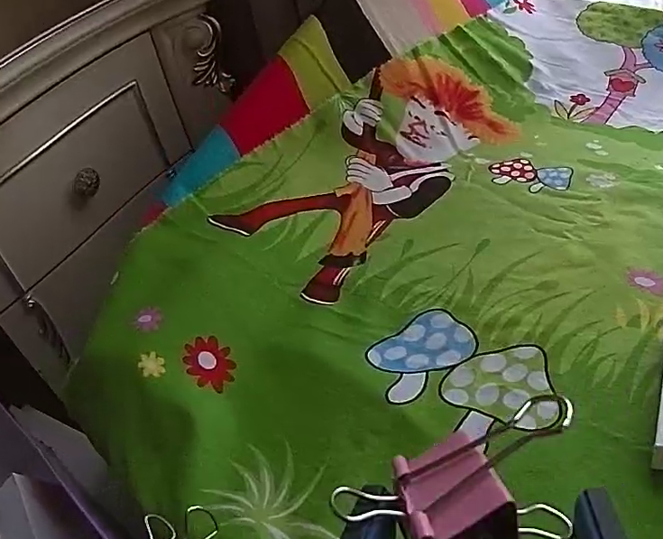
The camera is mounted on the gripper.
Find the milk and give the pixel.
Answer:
The camera can't see the milk from here.
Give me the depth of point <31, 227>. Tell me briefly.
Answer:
The depth is 48 cm.
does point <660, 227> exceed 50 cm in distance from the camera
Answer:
no
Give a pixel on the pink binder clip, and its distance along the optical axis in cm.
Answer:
<455, 507>, 9 cm
